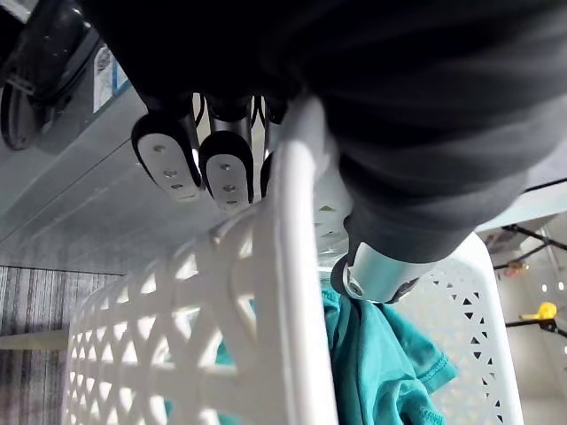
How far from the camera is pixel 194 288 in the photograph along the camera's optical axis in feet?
0.264

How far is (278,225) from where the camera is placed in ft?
0.180

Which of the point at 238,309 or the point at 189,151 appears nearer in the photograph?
the point at 238,309

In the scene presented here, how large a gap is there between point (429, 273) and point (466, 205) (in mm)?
182

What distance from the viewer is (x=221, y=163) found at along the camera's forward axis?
9.5 cm

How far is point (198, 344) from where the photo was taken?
0.245 ft

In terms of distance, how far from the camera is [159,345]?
0.092 m

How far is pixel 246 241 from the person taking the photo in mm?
64

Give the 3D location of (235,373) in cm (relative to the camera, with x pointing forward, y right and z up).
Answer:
(6.3, -1.3, -3.5)

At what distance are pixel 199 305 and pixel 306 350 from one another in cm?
3.9

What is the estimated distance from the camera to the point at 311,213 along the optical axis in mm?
58

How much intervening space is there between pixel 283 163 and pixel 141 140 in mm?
56

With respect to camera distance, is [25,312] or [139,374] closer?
[139,374]

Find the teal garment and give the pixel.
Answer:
(390, 363)

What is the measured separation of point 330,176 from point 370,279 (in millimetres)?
46

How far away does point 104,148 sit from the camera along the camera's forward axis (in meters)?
0.261

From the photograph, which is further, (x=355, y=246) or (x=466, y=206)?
(x=355, y=246)

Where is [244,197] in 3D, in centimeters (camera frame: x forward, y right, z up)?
(11.3, -1.9, 1.0)
